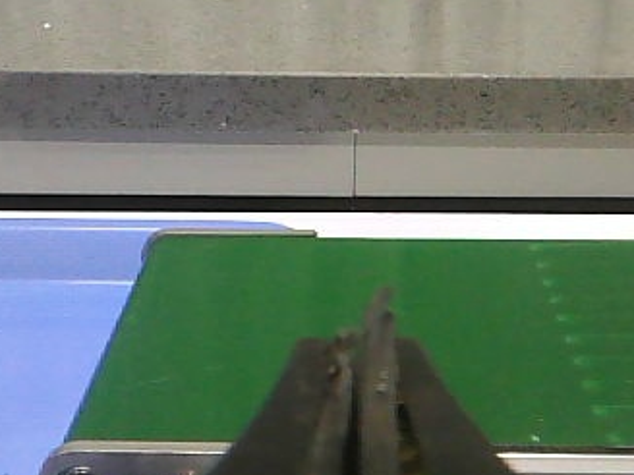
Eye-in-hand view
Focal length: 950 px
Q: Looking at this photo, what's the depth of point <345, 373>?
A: Approx. 10.7 centimeters.
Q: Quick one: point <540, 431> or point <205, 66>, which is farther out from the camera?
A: Point <205, 66>.
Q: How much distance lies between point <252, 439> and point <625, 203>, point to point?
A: Approx. 57.9 centimeters.
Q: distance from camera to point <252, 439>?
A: Approx. 9.2 centimeters.
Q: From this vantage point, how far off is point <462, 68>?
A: Approx. 59.7 centimeters.
